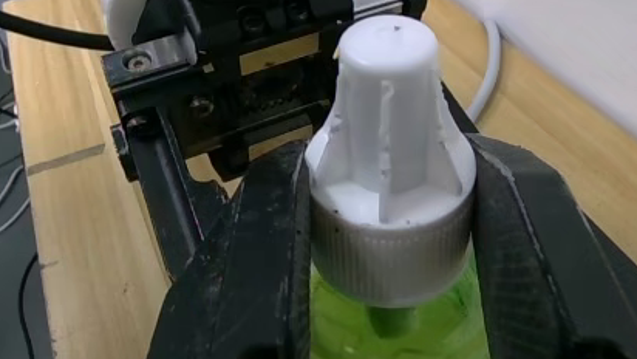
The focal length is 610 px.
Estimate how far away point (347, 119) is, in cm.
8.4
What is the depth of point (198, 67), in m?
0.131
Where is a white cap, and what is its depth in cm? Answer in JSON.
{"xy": [391, 164], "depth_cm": 8.4}
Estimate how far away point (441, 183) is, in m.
0.087
